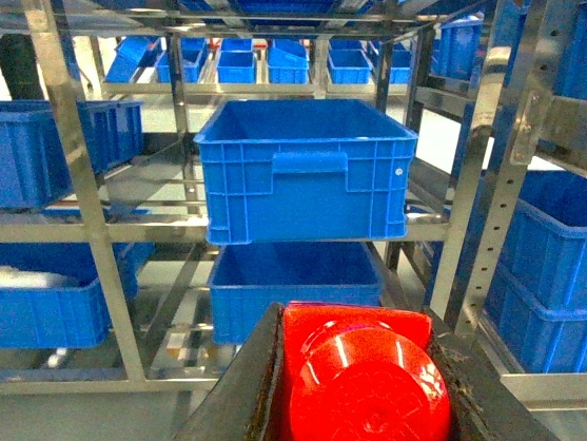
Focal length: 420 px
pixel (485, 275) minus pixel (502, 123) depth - 13 cm
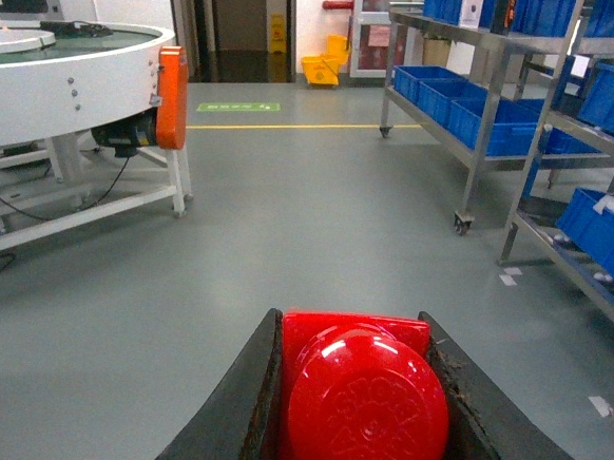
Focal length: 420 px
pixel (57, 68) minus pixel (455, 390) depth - 132 cm
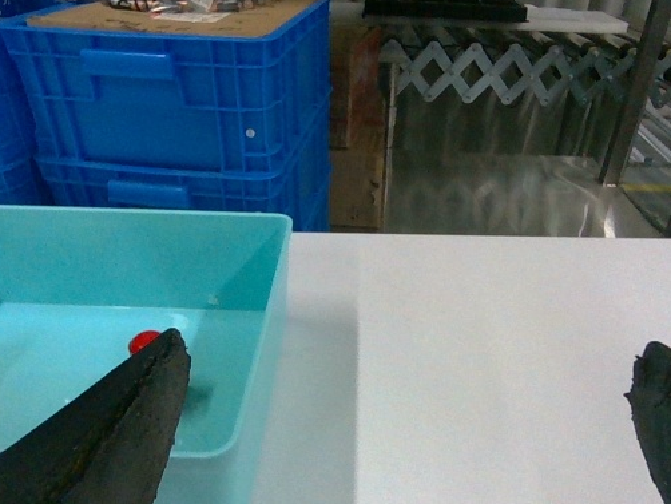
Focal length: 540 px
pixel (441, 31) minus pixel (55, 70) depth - 85 cm
